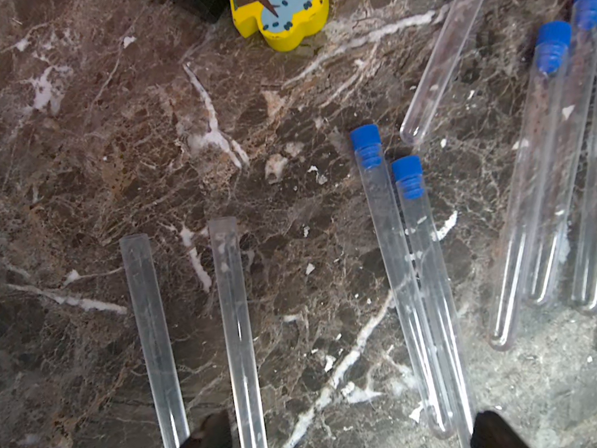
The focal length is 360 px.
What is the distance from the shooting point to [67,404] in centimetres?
24.9

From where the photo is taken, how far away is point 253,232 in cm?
22.2

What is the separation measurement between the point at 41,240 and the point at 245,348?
14.9 cm

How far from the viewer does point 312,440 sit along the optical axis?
0.21m

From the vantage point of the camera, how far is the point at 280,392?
0.705 feet

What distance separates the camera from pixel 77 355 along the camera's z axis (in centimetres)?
24.9

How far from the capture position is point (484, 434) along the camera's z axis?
0.08 meters

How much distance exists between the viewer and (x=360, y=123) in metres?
0.21

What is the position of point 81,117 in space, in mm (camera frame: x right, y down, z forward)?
(-135, -64, 253)

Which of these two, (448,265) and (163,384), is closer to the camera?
(448,265)

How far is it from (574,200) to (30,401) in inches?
13.53

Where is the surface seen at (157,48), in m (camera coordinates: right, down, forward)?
(-0.085, -0.102, 0.241)

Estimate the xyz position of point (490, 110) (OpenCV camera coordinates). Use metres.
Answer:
(0.106, -0.059, 0.189)

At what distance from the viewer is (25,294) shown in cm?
25.9

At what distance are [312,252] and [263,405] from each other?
3.46 inches

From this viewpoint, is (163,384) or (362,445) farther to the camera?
(163,384)

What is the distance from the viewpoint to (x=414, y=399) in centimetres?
19.5

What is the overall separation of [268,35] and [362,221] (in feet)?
0.36

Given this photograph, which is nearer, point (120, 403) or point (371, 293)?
point (371, 293)

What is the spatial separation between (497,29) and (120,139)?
0.23m

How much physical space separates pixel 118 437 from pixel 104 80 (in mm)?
208
